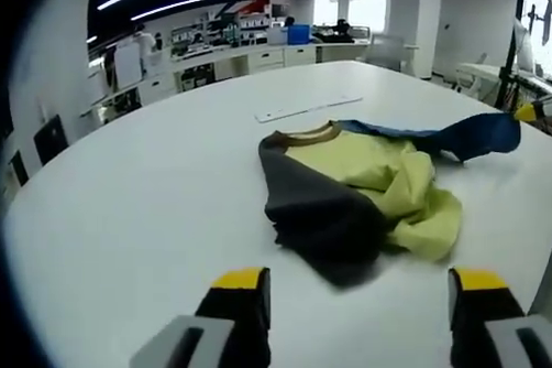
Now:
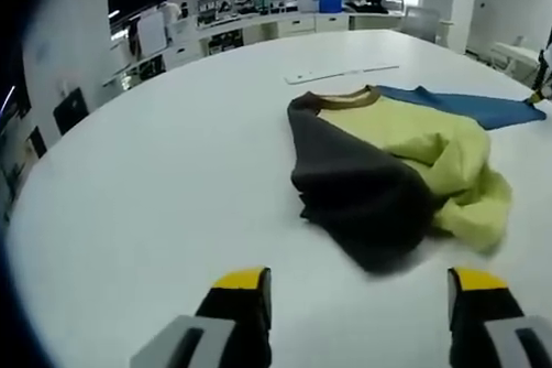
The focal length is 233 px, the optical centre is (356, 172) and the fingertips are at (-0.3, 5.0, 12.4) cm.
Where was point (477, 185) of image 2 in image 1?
[427, 204]
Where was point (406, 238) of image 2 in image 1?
[364, 256]
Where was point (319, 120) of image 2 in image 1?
[286, 158]
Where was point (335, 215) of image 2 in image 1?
[304, 240]
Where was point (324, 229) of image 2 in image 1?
[296, 252]
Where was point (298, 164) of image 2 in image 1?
[270, 199]
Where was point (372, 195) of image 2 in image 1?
[332, 221]
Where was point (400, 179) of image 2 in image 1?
[356, 206]
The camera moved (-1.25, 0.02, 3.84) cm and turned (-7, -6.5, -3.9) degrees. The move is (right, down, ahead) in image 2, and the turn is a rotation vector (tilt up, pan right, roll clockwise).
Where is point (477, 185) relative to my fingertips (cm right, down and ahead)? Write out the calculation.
In image 1: (427, 204)
Lens distortion: too large to triangulate
Depth by eye ~ 21.2 cm
Right of the camera ~ 12.2 cm
Down from the camera ~ 1.3 cm
Offset = (right, down, depth) - fingertips = (12.2, 1.3, 21.2) - (-0.3, 5.0, 12.4) = (12.5, -3.7, 8.8) cm
Is that point where the fingertips would close? no
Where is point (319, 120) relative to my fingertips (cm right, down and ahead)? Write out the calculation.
In image 1: (286, 158)
Lens distortion: small
With the camera's turn undone = (286, 158) rotated by (7, 6.5, 3.9) degrees = (315, 126)
Shift in y = 126 - 120 = 6 px, too small to triangulate
Depth by eye ~ 29.0 cm
Right of the camera ~ -4.8 cm
Down from the camera ~ -6.7 cm
Offset = (right, down, depth) - fingertips = (-4.8, -6.7, 29.0) - (-0.3, 5.0, 12.4) = (-4.5, -11.7, 16.6) cm
Is that point where the fingertips would close? no
